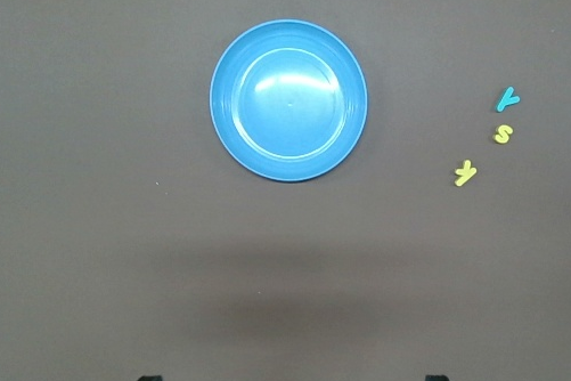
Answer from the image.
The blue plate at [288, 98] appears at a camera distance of 57.2 cm.
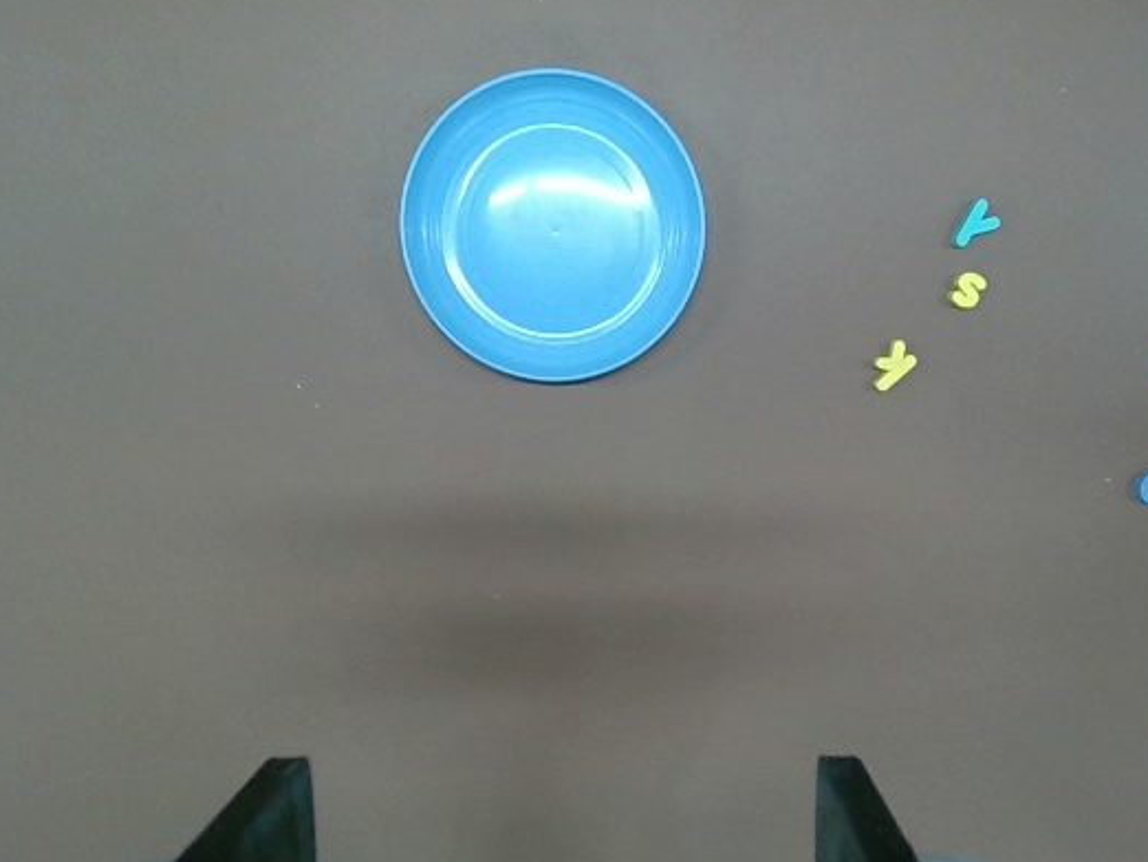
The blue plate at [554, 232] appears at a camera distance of 57.4 cm.
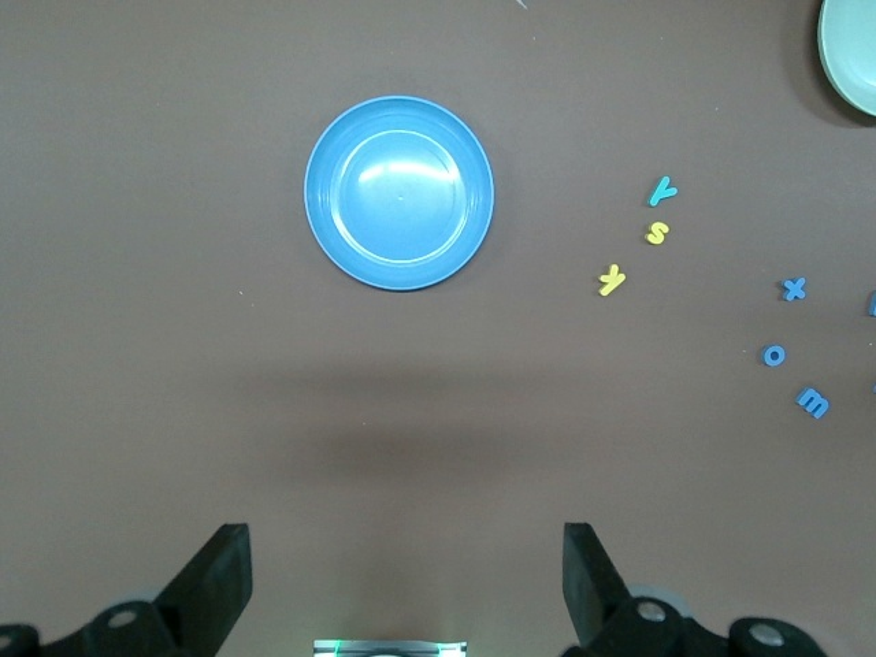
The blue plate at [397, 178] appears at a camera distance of 57.0 cm.
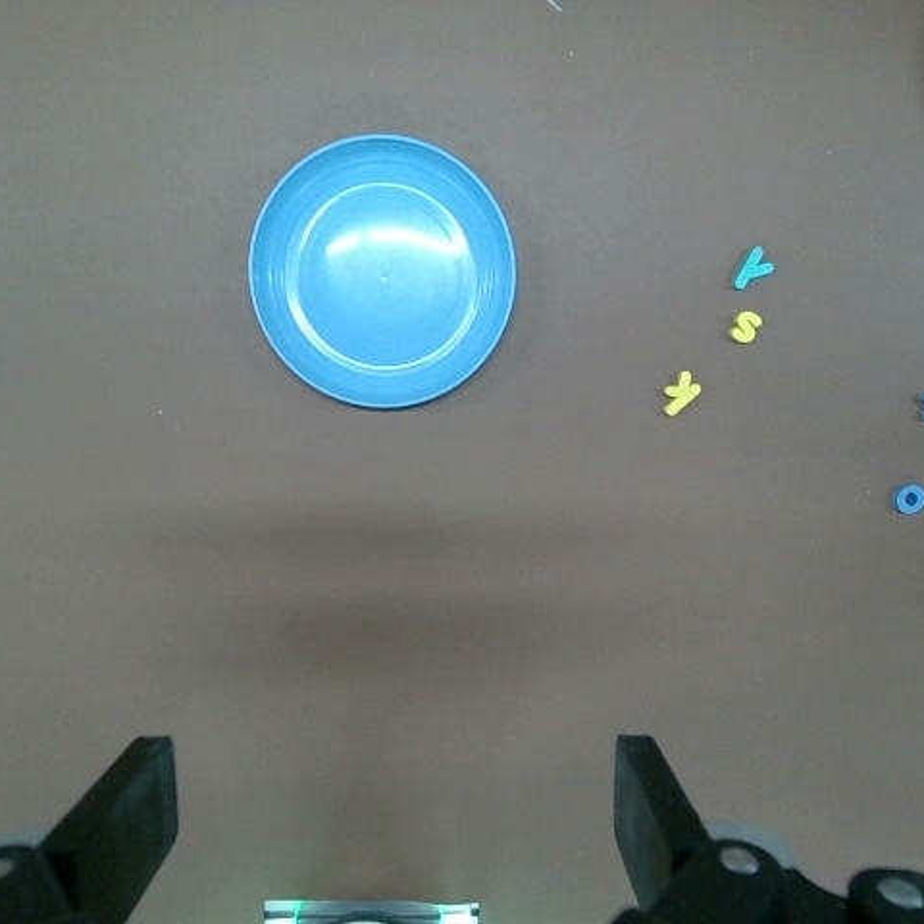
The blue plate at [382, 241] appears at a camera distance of 56.8 cm.
